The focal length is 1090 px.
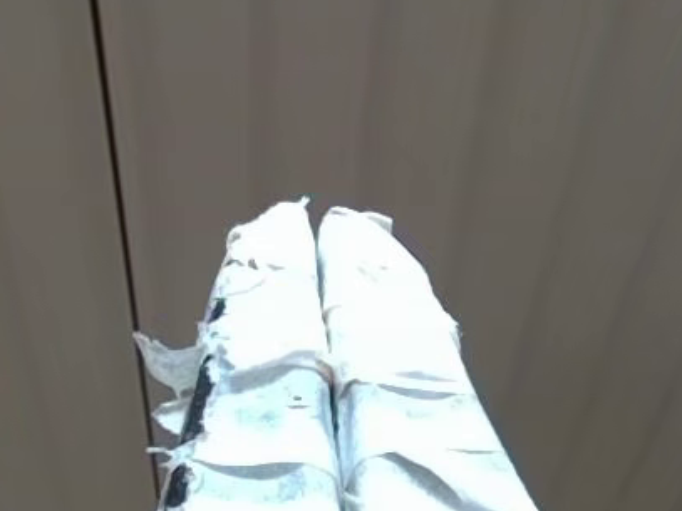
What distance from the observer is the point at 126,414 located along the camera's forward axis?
57.2 cm

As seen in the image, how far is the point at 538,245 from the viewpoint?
525 millimetres

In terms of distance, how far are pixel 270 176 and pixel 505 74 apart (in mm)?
102

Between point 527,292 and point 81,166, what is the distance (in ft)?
0.753

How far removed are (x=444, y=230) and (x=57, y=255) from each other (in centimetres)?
17.4

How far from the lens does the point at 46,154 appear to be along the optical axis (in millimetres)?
434

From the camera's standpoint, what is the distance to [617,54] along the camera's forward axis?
44.8cm

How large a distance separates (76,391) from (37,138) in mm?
171

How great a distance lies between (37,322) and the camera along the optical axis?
50.8 centimetres

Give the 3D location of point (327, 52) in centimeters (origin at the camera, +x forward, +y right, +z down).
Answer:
(42.1, -0.7, -7.6)

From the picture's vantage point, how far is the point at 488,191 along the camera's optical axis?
1.616ft

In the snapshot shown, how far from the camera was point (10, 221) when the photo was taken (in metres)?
0.458

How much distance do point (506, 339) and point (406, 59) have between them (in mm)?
196

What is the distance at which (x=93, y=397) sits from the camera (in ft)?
1.830

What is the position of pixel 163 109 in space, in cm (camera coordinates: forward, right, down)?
(42.7, -7.1, -5.7)

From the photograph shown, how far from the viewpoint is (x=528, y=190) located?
1.630 feet

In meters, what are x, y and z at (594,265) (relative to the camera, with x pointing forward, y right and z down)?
(0.542, 0.118, 0.005)
